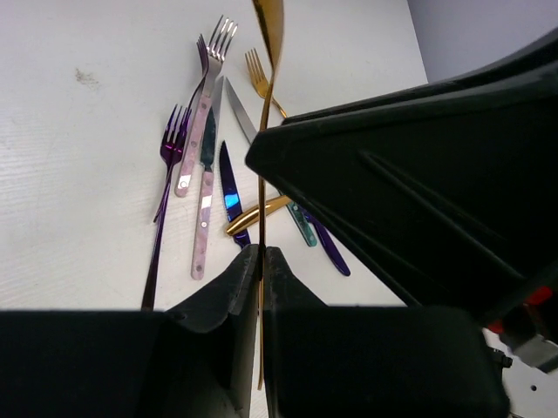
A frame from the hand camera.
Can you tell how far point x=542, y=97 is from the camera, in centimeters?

7.1

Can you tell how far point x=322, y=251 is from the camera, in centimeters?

45.6

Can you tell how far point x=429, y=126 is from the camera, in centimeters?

8.3

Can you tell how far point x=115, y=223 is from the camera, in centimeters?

31.3

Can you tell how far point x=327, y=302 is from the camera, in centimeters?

8.4

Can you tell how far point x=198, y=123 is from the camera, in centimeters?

36.5

